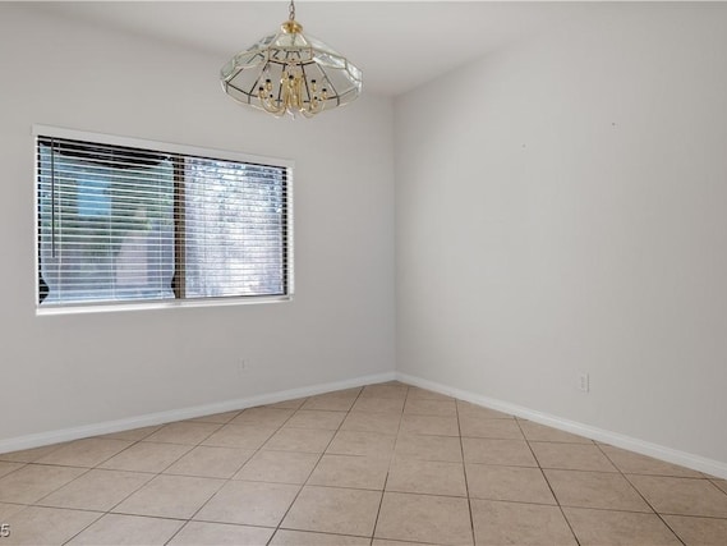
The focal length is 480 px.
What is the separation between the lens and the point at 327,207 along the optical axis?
4229mm

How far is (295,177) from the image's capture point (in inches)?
159

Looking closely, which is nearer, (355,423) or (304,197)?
(355,423)

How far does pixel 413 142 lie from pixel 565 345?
2.27m

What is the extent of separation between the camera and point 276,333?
155 inches

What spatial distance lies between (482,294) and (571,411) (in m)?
1.06

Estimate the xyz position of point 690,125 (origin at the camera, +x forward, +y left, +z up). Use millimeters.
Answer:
(2651, -1771, 797)

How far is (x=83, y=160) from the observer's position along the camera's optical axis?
3109mm

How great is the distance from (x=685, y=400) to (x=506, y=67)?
254 centimetres

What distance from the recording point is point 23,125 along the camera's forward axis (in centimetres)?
287

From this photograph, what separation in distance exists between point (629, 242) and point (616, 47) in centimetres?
119

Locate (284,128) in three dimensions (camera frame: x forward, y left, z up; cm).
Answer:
(396, 66, 121)

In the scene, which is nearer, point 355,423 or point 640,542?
point 640,542

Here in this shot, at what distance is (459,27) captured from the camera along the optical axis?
331cm

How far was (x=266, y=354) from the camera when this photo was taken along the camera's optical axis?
3881 mm

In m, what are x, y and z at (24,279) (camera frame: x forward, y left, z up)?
(2.87, 2.10, -0.04)

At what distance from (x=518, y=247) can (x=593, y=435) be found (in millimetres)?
1354

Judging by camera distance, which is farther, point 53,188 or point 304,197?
point 304,197

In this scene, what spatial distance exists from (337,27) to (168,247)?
1.97 meters

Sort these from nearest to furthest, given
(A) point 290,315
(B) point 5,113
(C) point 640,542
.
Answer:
1. (C) point 640,542
2. (B) point 5,113
3. (A) point 290,315

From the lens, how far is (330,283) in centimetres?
425

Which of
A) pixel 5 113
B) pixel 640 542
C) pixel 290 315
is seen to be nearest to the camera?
pixel 640 542

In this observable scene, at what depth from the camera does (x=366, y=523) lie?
81.5 inches
